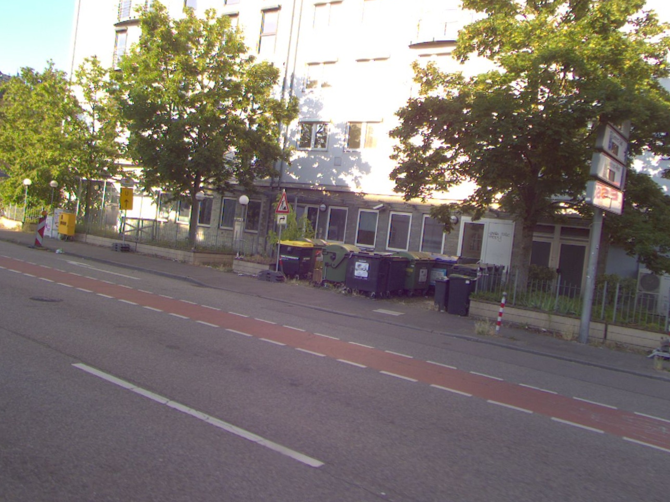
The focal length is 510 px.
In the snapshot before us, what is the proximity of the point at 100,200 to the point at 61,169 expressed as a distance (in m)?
6.94

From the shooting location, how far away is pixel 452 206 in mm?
17024

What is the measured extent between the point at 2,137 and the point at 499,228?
92.4 ft

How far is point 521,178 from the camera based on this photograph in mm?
12981

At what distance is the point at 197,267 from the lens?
19.2 m

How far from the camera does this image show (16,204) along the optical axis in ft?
96.7

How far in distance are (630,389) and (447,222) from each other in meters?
9.77

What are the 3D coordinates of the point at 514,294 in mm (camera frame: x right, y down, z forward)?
(4995, 1159, 14407)

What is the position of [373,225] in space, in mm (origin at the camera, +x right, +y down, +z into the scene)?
(1691, -1099, 22765)

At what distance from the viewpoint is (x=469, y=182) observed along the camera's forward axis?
17.2 meters

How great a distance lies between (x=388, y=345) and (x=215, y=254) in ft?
43.6

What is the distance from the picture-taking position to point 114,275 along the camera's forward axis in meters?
14.3

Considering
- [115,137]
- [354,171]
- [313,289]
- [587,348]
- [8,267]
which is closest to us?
[587,348]

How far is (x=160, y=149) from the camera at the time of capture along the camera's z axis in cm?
1924

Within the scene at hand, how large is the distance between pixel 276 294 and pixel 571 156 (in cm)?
831

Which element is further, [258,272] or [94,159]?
[94,159]

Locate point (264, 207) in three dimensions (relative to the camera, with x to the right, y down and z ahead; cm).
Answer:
(-353, -208, 2542)

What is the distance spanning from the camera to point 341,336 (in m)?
9.29

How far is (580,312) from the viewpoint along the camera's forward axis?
12719 mm

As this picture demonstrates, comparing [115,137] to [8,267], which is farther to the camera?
[115,137]

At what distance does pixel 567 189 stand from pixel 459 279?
143 inches

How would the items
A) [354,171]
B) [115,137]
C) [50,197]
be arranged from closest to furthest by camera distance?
[354,171] → [115,137] → [50,197]

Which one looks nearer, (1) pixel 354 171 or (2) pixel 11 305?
(2) pixel 11 305
